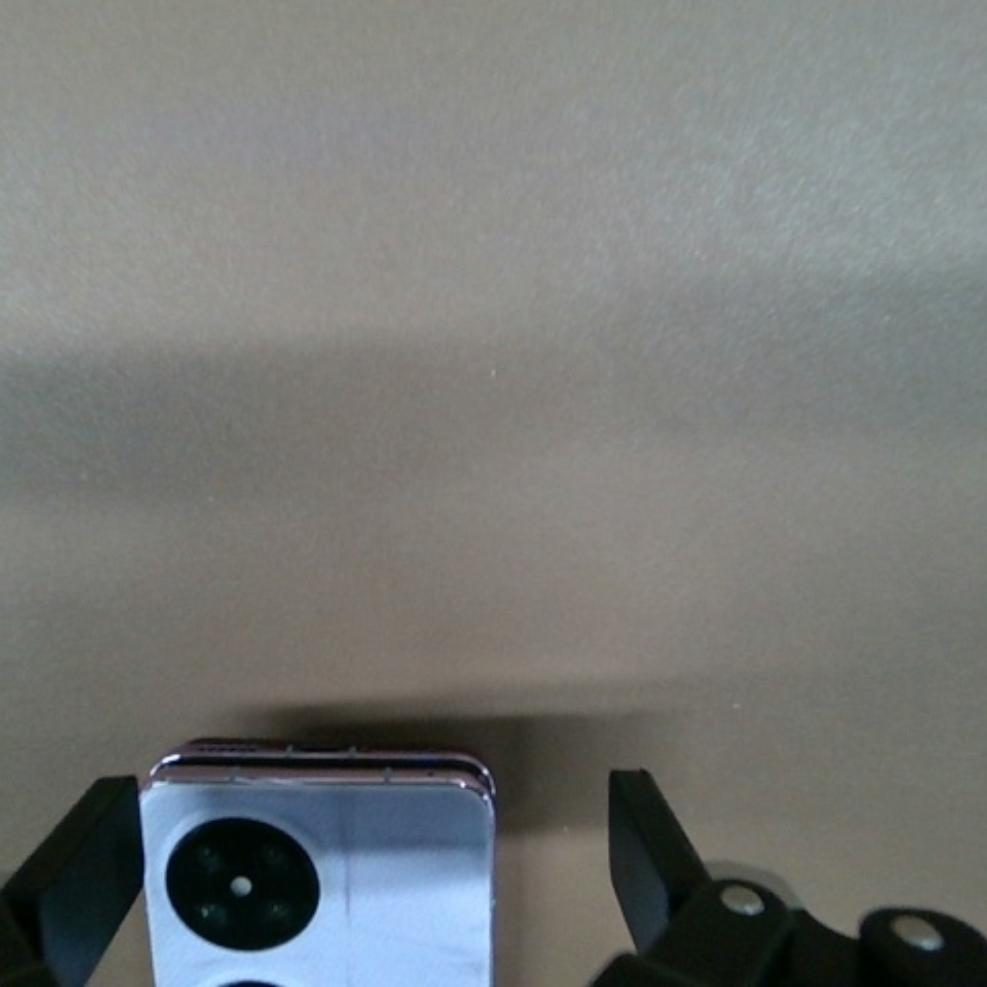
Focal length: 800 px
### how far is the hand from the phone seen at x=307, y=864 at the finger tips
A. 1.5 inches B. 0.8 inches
B

